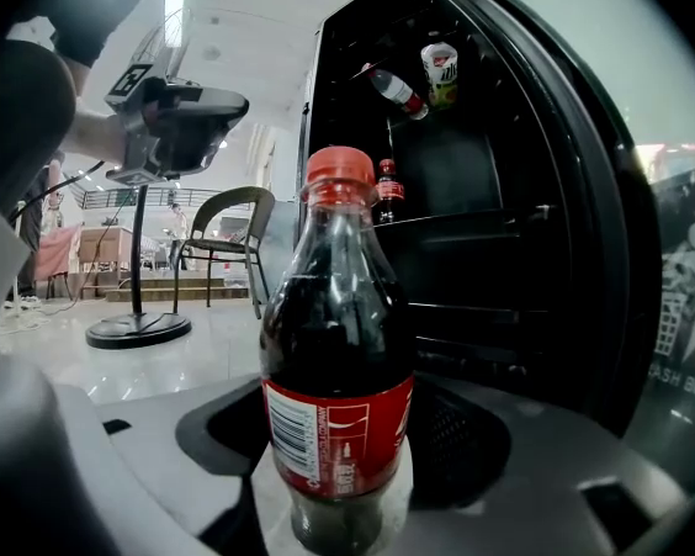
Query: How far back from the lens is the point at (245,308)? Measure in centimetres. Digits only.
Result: 114.2
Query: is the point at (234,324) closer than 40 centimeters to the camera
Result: no
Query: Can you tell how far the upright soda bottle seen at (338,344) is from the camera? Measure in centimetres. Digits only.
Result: 5.3
